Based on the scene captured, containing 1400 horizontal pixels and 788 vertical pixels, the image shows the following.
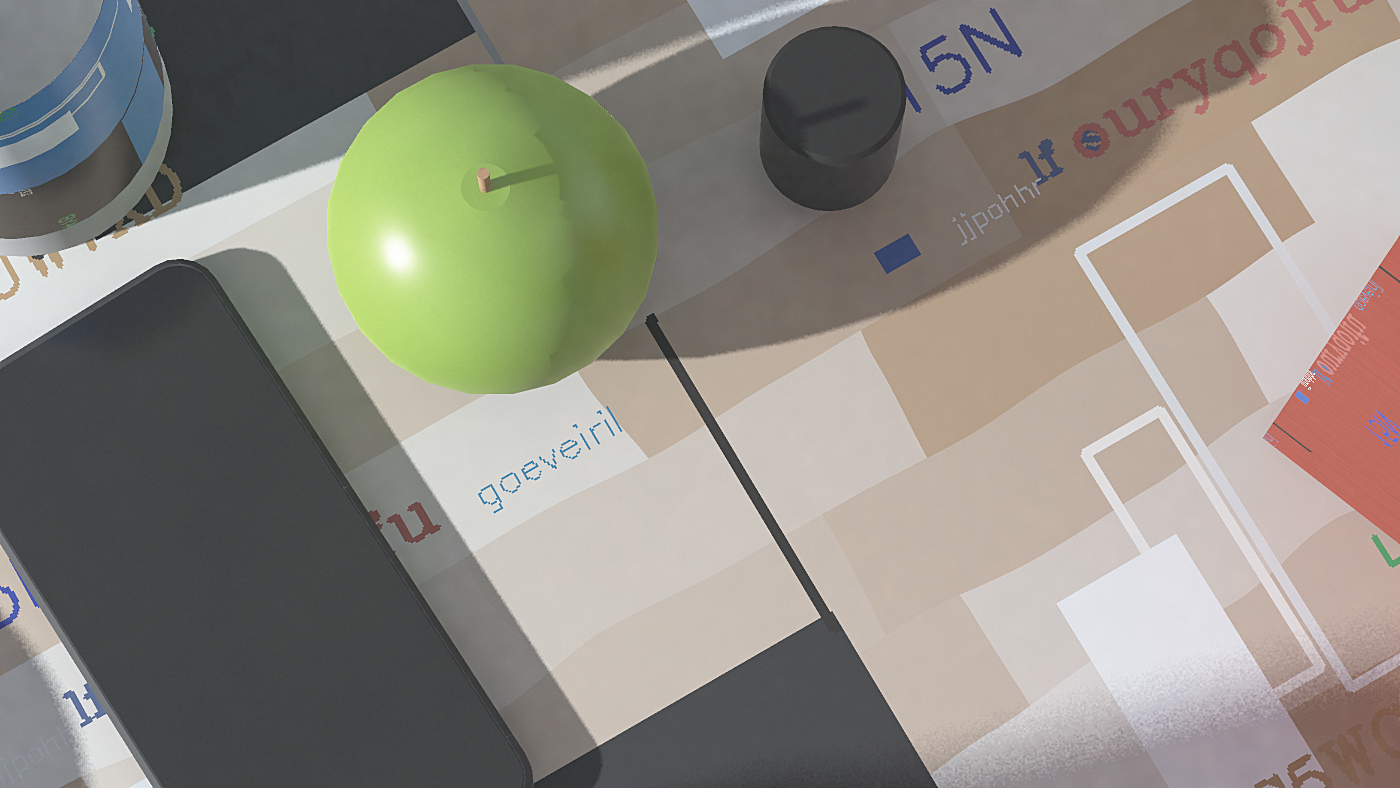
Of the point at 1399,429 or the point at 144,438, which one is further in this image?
the point at 144,438

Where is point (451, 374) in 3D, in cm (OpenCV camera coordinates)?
(-5.3, -0.4, 81.8)

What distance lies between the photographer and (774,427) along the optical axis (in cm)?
85.7

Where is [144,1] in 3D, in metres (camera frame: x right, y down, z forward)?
(-0.126, -0.089, 0.878)

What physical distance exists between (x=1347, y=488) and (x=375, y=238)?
0.219m

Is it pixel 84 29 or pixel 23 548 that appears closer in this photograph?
pixel 84 29

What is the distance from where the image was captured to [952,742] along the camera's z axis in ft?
2.758

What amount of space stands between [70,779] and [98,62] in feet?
0.526

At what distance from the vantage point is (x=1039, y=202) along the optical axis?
86.9cm

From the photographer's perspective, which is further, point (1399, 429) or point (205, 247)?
point (205, 247)

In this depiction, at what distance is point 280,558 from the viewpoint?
33.11 inches

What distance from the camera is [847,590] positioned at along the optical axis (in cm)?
84.8

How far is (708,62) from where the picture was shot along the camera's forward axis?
2.873 feet

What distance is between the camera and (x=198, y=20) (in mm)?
877

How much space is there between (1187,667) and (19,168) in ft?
0.896

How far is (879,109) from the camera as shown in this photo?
2.729 feet

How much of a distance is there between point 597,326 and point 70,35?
129 mm
